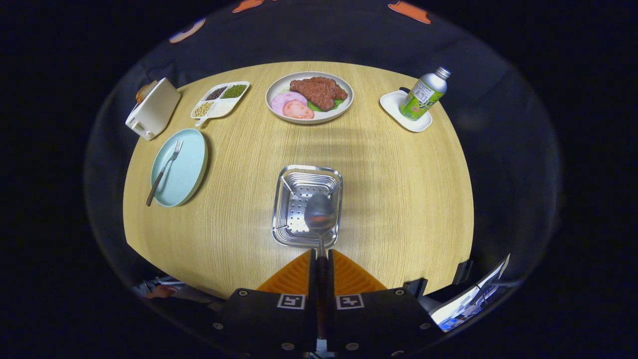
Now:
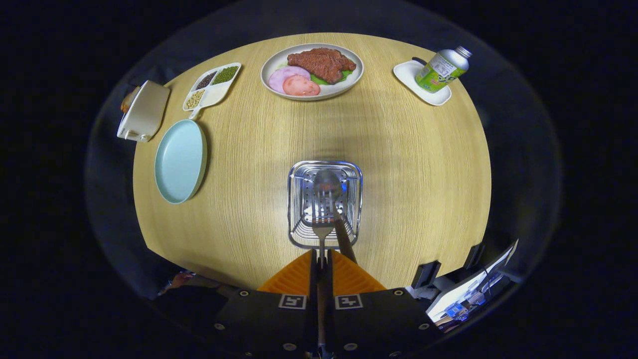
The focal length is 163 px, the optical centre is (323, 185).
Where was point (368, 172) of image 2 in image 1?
[351, 190]
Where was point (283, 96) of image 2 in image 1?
[282, 118]
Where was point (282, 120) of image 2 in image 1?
[278, 139]
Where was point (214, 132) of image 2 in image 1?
[215, 142]
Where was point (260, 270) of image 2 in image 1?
[238, 280]
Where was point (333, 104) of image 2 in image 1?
[323, 129]
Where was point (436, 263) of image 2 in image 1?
[423, 280]
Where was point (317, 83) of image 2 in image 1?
[312, 109]
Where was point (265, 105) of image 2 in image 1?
[265, 124]
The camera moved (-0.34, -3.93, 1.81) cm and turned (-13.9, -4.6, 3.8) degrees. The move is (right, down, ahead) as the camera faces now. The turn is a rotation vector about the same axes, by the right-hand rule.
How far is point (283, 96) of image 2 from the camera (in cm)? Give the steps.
In image 1: (282, 118)
Lens distortion: too large to triangulate
Depth ≈ 24.0 cm
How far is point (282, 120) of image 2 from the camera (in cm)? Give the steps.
In image 1: (278, 139)
Lens distortion: too large to triangulate
Depth ≈ 25.5 cm
